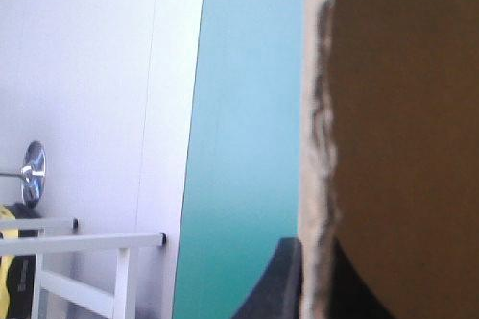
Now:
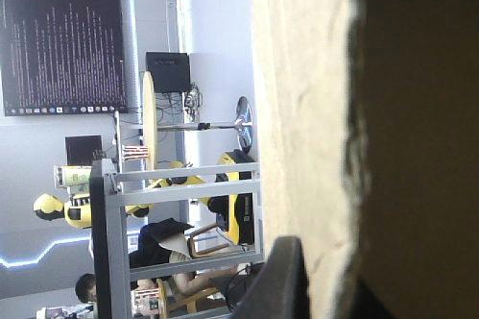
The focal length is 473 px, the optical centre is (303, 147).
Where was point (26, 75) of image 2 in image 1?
out of view
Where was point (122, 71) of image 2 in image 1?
out of view
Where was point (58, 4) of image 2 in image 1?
out of view
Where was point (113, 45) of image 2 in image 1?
out of view
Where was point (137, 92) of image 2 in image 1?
out of view
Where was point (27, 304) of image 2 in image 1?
out of view
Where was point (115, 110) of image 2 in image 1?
out of view
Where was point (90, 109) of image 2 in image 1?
out of view
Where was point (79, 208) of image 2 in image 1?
out of view
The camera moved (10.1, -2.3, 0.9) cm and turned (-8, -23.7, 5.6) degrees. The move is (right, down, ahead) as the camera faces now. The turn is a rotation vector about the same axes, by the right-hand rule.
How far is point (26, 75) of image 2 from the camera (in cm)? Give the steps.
Match in image 1: out of view, so can't triangulate
Estimated depth ≈ 506.4 cm
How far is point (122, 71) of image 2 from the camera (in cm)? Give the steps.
Match in image 1: out of view, so can't triangulate
Estimated depth ≈ 547.9 cm
